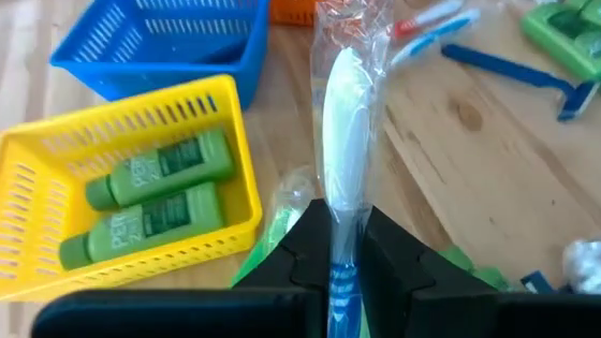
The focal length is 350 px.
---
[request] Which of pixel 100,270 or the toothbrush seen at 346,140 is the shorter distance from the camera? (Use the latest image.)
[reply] The toothbrush seen at 346,140.
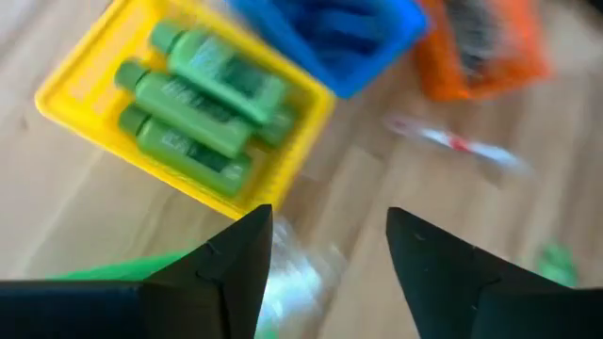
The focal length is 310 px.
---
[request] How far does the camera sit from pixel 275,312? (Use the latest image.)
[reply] Close to 23.3 cm.
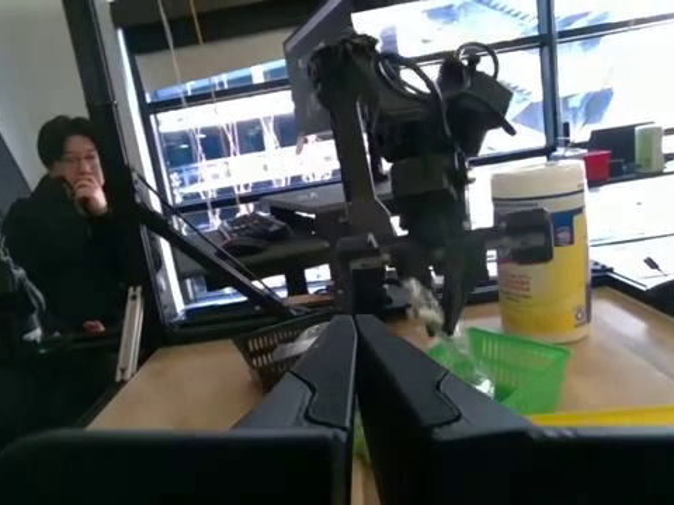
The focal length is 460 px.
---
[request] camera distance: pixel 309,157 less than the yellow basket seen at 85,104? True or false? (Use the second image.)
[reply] false
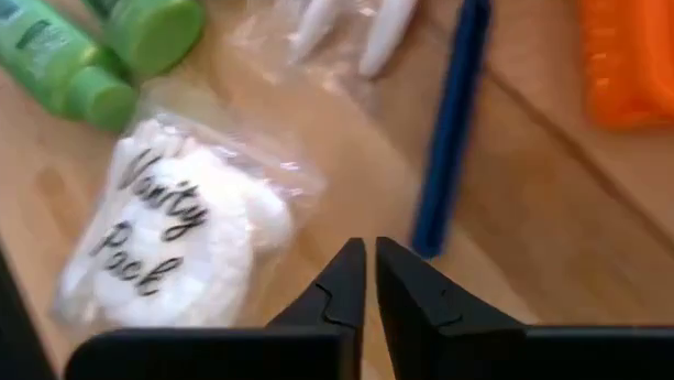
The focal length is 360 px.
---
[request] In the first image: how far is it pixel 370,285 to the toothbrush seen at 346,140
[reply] approx 4.2 cm
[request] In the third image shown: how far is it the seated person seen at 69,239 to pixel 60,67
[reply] Close to 228.4 cm.
